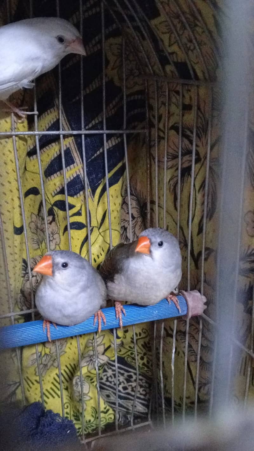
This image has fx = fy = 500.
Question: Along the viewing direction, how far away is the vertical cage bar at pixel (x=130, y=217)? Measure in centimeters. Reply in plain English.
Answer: The vertical cage bar at pixel (x=130, y=217) has a depth from the camera of 43.7 cm.

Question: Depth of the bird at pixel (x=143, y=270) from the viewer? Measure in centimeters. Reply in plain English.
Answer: From the viewpoint of this photo, the bird at pixel (x=143, y=270) is 36.1 cm away.

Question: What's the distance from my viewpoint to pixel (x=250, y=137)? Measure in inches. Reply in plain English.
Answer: The z-distance from the camera to pixel (x=250, y=137) is 10.6 in.

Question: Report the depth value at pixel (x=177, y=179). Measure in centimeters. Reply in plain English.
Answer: In this image, the depth of pixel (x=177, y=179) is roughly 40.1 cm.

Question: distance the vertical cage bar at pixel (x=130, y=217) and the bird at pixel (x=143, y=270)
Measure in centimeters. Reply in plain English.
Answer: The 3D distance between the vertical cage bar at pixel (x=130, y=217) and the bird at pixel (x=143, y=270) comes to 8.7 cm.

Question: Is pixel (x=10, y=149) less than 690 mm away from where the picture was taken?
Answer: Yes

